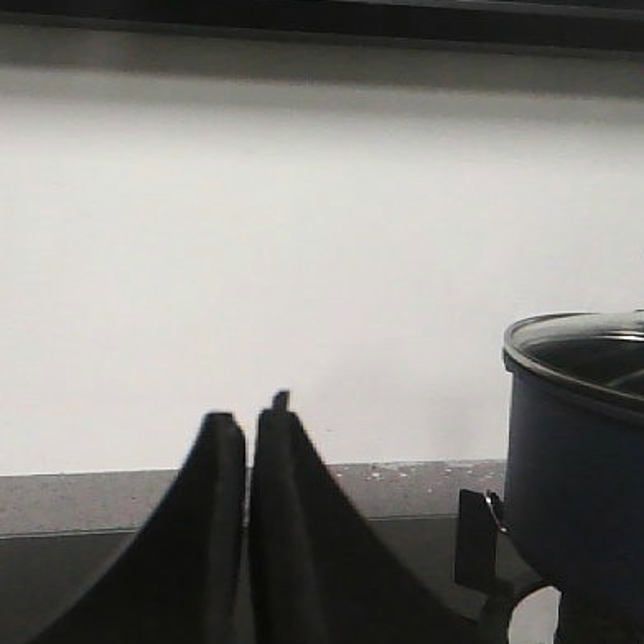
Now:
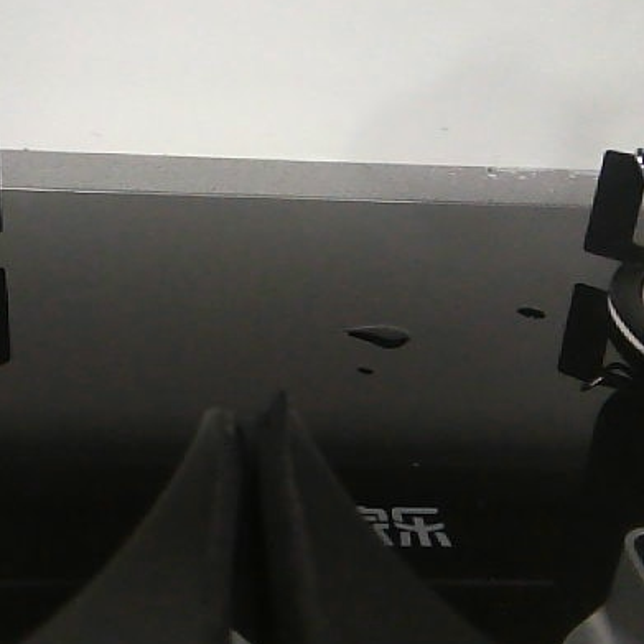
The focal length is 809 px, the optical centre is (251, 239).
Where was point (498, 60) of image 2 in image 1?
[369, 367]
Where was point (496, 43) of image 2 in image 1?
[366, 353]
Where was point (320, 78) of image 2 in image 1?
[210, 392]
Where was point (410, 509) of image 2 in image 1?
out of view
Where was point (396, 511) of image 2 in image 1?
out of view
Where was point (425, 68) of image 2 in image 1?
[305, 377]
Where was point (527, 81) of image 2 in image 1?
[397, 384]
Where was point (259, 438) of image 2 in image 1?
on the gripper
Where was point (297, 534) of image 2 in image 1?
on the gripper
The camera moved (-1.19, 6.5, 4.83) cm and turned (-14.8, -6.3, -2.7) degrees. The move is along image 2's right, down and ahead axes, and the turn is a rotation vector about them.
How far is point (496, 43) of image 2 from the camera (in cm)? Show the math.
Match in image 1: (366, 353)
Lens distortion: small
Corrected for the turn = (366, 353) rotated by (14.8, 6.3, 2.7) degrees = (458, 150)
Parallax in y = 150 − 43 = 107 px
Pixels from centre = 150 − 239 = -89 px
Depth = (focal length × move down − pixels from centre × move ahead) / parallax = (809 × 6.5 − (-89) × 4.83) / 107 = (5258.5 − (-429.87)) / 107 = 5688.37 / 107 = 53.2 cm
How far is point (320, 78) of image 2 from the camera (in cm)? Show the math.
Match in image 1: (210, 392)
Lens distortion: small
Corrected for the turn = (210, 392) rotated by (14.8, 6.3, 2.7) degrees = (297, 181)
Parallax in y = 181 − 78 = 103 px
Pixels from centre = 181 − 239 = -58 px
Depth = (focal length × move down − pixels from centre × move ahead) / parallax = (809 × 6.5 − (-58) × 4.83) / 103 = (5258.5 − (-280.14)) / 103 = 5538.64 / 103 = 53.8 cm
